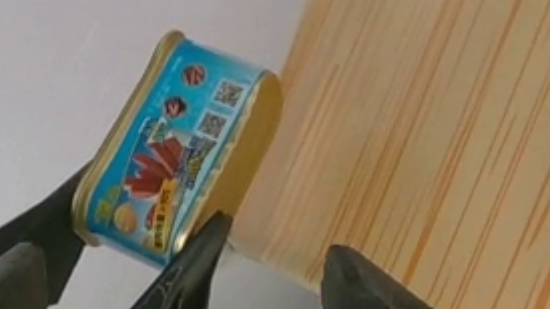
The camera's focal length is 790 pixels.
Looking at this image, is the tin located at 183,149 too wide for a gripper whose fingers open to 30 mm? Write 1 for yes and 0 for no.
Answer:
1
Tell me which way the tin located at 183,149 should move sideways to be centred in the frame.
Answer:
right
